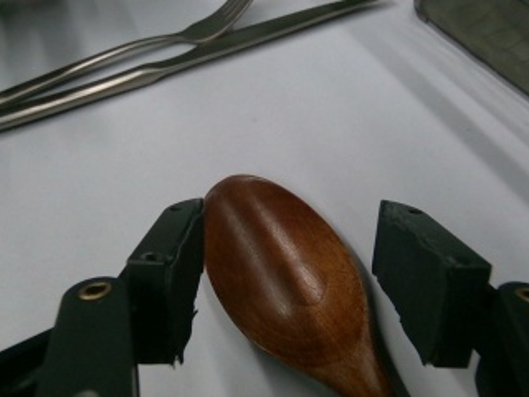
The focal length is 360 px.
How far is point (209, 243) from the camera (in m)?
0.102
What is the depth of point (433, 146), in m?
0.134
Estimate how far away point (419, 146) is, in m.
0.135
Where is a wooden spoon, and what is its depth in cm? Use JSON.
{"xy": [280, 265], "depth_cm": 9.2}
